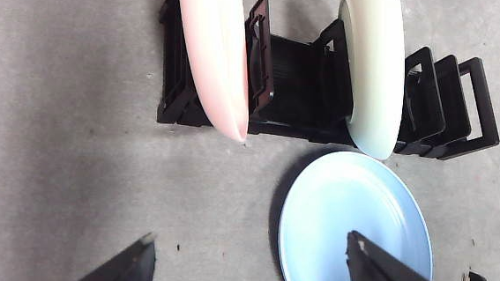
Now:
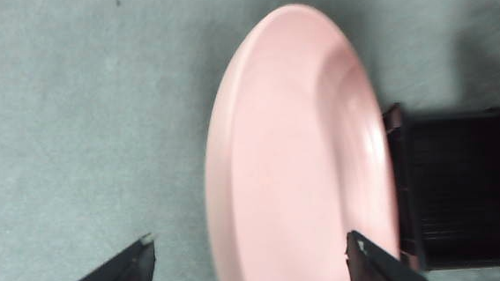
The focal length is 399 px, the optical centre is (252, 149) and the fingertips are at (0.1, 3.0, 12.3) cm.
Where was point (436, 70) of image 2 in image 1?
[275, 15]
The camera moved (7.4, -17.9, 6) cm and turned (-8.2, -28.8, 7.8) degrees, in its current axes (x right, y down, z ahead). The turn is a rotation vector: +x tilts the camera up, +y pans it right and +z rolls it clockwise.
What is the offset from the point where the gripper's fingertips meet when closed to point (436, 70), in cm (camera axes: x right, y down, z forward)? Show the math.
Match in image 1: (275, 15)
Lens distortion: small
With the camera's turn undone = (275, 15) rotated by (8.2, 28.8, -7.8) degrees = (482, -101)
Shift in y = -101 - 70 = -171 px
Pixels from centre = -101 - 149 = -250 px
Depth = (focal length * move down - pixels from centre * move ahead) / shift = (399 * (-17.9) - (-250) * 6) / (-171) = (-7142.1 - (-1500)) / (-171) = -5642.1 / (-171) = 33.0 cm
Right of the camera ≈ 15.1 cm
Down from the camera ≈ -6.4 cm
From the fingertips = (right, down, depth) - fingertips = (15.1, -6.4, 33.0) - (0.1, 3.0, 12.3) = (15.0, -9.4, 20.7) cm
Between the fingers? no
